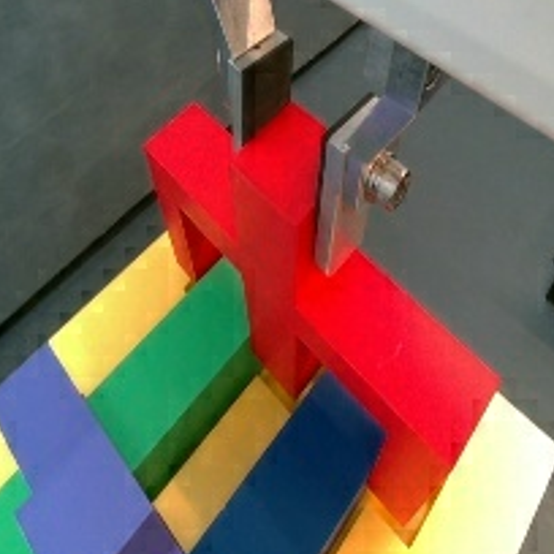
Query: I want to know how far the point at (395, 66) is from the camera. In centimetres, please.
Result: Around 10.4 centimetres.
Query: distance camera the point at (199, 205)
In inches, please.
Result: Around 7.0 inches.
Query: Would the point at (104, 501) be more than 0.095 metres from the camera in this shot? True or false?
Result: True.
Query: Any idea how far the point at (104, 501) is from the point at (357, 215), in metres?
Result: Around 0.099 metres.
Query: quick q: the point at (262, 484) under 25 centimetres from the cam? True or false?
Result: True.
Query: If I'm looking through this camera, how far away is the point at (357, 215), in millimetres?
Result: Around 132 millimetres.
